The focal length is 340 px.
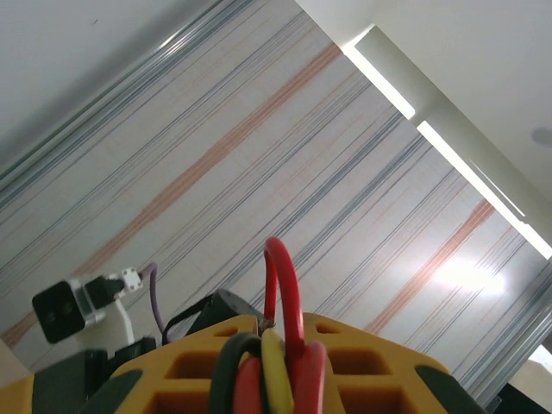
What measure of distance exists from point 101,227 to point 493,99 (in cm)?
208.5

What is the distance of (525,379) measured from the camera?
906 mm

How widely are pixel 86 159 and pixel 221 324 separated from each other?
76.9 cm

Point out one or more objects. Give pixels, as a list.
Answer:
- cables [283, 285]

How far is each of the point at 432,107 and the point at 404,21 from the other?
619 mm

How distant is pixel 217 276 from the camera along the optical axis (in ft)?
2.397

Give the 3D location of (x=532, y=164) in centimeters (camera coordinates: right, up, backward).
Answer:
(157.8, 24.6, -201.7)

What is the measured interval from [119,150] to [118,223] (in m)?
0.162

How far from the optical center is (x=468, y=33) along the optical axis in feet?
5.494

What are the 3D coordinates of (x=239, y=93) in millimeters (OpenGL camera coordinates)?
(-77, 258, -779)

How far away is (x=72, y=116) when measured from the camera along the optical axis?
2.379 feet

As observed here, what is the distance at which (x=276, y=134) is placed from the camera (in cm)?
77.8

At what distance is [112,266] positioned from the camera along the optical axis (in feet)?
2.337

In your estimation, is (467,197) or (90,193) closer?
(90,193)

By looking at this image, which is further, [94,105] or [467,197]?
[467,197]

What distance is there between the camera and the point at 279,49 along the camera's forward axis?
80.0 centimetres

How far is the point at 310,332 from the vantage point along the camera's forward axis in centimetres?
7.8

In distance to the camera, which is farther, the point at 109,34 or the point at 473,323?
the point at 473,323
